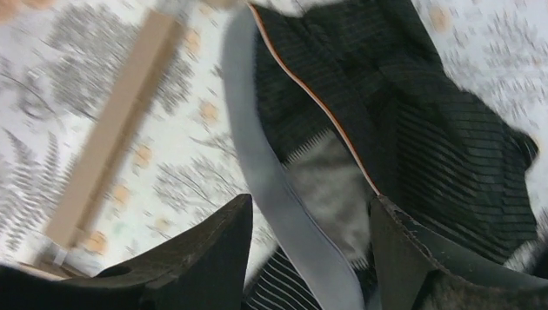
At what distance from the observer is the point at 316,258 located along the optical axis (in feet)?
0.762

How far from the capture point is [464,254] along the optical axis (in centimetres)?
8.3

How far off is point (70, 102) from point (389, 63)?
0.253 metres

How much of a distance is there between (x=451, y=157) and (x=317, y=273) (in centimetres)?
10.6

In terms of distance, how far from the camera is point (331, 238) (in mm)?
241

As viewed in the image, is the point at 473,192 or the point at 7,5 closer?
the point at 473,192

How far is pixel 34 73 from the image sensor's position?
1.086ft

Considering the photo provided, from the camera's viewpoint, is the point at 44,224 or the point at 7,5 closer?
the point at 44,224

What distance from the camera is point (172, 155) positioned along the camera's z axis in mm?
298

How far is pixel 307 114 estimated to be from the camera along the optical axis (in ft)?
0.853

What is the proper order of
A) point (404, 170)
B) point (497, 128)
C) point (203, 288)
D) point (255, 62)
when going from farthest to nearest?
point (255, 62) > point (404, 170) > point (497, 128) > point (203, 288)

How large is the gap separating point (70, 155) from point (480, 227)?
1.008 feet

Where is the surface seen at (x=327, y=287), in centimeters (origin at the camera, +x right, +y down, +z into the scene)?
(3.2, 7.9, 22.1)

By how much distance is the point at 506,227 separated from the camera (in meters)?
0.210

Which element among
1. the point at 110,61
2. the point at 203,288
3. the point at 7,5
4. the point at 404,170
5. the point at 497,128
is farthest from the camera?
the point at 7,5

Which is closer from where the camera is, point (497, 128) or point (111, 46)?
point (497, 128)

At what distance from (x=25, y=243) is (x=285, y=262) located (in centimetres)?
21.7

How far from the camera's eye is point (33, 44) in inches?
13.11

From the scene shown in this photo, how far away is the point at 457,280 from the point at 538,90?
0.783ft

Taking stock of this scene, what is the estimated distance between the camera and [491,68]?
0.808 ft

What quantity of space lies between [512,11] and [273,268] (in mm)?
244

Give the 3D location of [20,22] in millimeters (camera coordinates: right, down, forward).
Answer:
(-211, -111, 337)

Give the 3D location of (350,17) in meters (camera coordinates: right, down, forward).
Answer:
(0.050, -0.090, 0.245)
